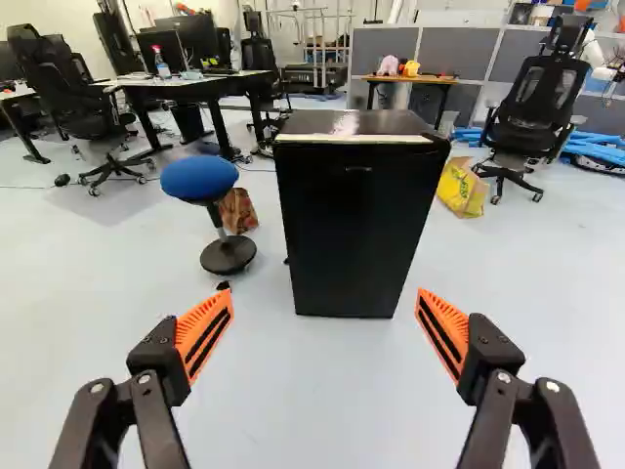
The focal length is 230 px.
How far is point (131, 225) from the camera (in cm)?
166.9
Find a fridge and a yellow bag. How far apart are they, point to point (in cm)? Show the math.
Fridge: at (356, 234), depth ≈ 76.6 cm
Yellow bag: at (461, 188), depth ≈ 167.8 cm
Offset across the image ≈ 96.6 cm
Depth offset = 167.8 - 76.6 = 91.2 cm
Distance = √(offset across the image² + depth offset²) = √(96.6² + 91.2²) = 132.8 cm
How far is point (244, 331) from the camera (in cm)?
103.5
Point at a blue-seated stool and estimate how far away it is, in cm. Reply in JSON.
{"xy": [198, 178], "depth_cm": 91.5}
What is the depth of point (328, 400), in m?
0.830
